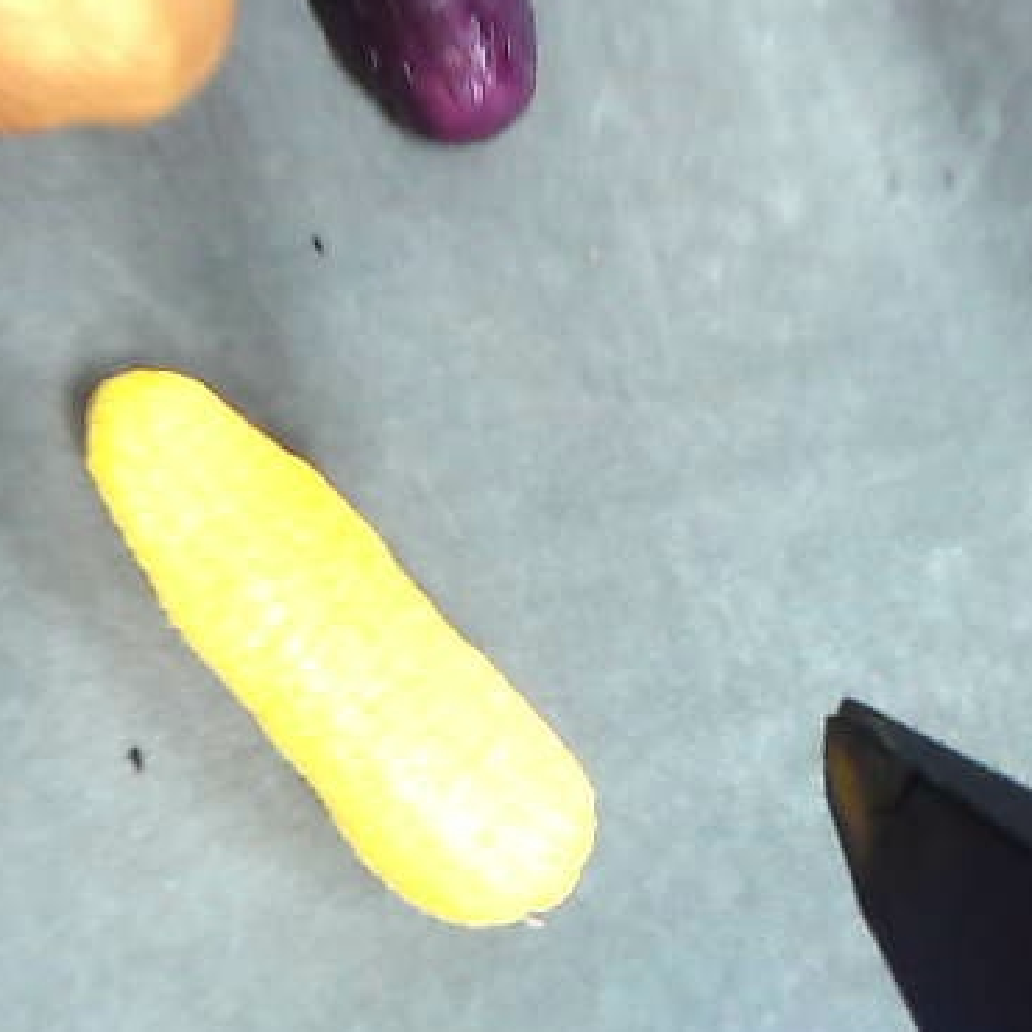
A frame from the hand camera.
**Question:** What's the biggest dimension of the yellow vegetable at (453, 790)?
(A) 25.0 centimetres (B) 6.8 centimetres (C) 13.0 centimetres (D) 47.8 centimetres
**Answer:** C

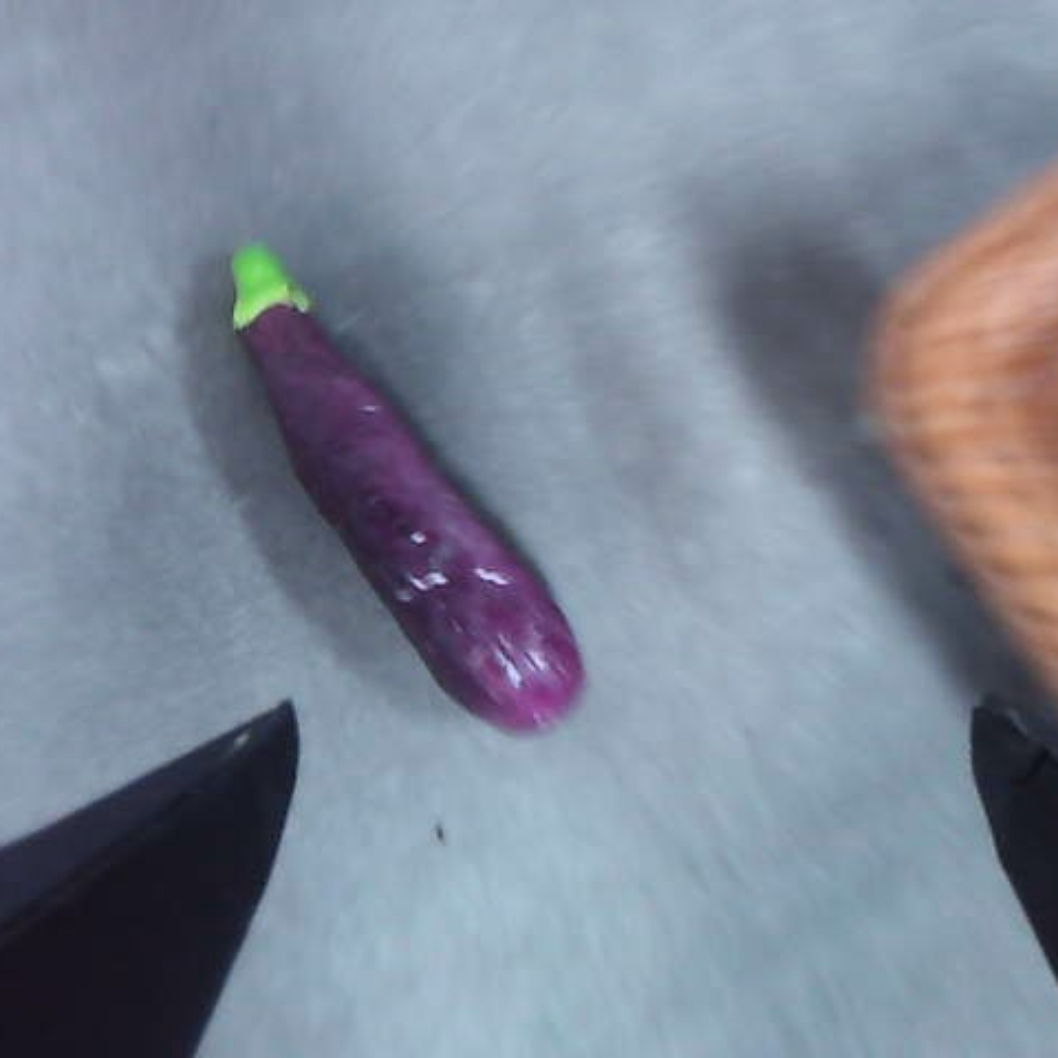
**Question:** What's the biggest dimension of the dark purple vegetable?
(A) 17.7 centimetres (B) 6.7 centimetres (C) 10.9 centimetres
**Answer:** A

